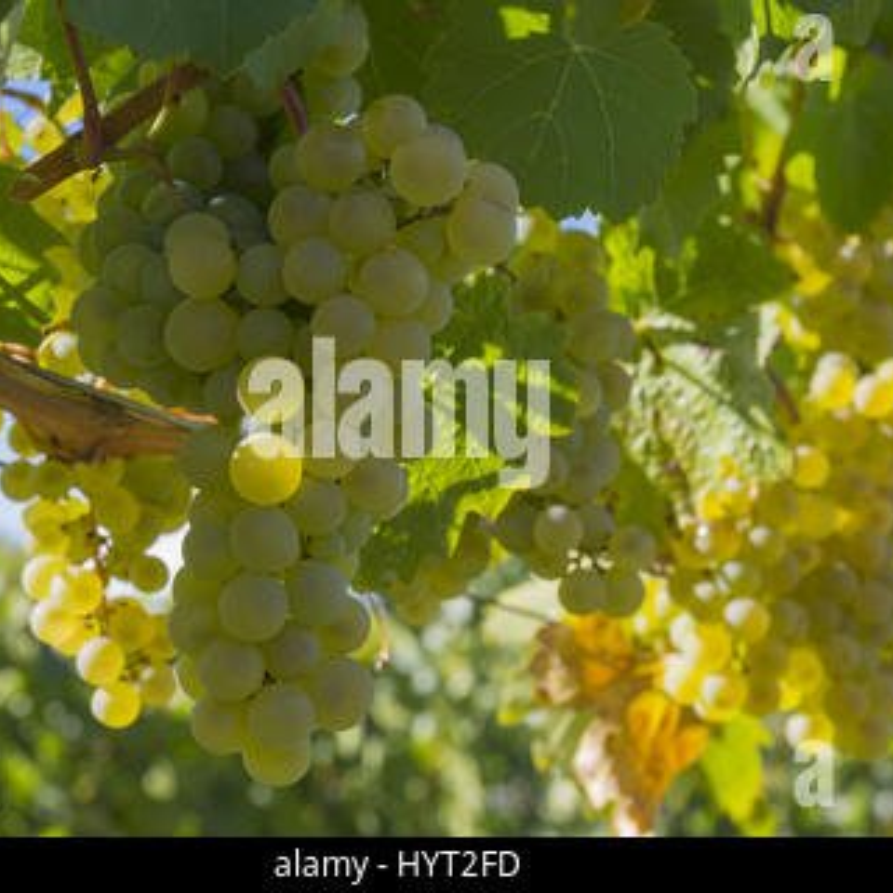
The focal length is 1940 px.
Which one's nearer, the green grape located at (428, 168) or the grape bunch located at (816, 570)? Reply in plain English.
Looks like the green grape.
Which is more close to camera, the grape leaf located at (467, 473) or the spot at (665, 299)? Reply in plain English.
Pretty sure it's the grape leaf located at (467, 473).
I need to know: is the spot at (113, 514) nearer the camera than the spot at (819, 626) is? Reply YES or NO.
YES
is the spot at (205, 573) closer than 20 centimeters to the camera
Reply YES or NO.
NO
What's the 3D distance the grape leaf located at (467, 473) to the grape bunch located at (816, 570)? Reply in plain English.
Best guess: 22.0 centimeters.
